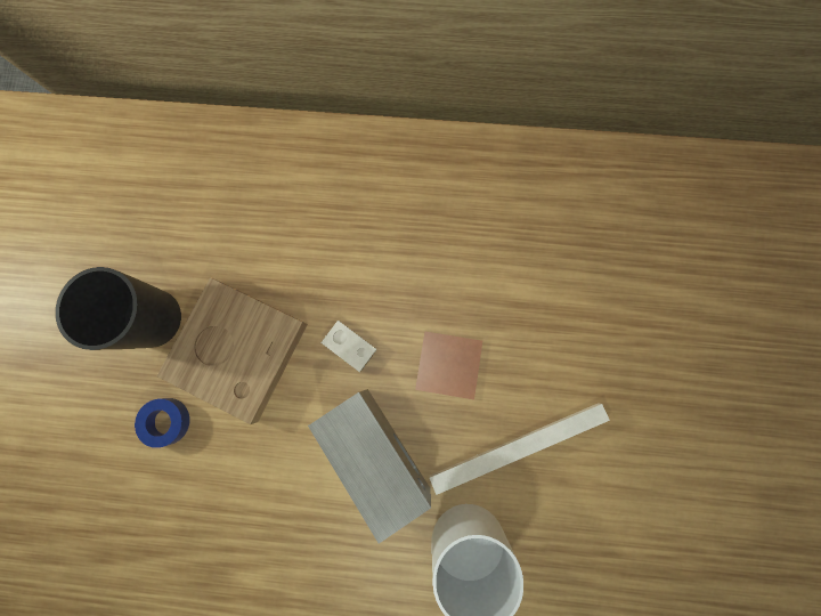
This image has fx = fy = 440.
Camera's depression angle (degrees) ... 82
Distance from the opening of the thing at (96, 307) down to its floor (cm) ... 9.7
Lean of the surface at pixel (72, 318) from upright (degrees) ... 3
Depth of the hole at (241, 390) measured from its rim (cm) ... 0.4
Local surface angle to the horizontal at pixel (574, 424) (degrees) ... 1
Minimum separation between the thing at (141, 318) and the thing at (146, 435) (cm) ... 6.6
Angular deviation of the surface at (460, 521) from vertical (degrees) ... 0
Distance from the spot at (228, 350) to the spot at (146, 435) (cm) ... 14.2
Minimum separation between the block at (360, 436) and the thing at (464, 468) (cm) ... 0.4
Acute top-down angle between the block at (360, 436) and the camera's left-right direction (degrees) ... 57
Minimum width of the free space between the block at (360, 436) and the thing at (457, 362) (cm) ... 5.0
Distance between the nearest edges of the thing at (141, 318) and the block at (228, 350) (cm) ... 1.6
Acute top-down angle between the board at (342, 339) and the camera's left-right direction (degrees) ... 37
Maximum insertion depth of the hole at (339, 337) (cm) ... 0.4
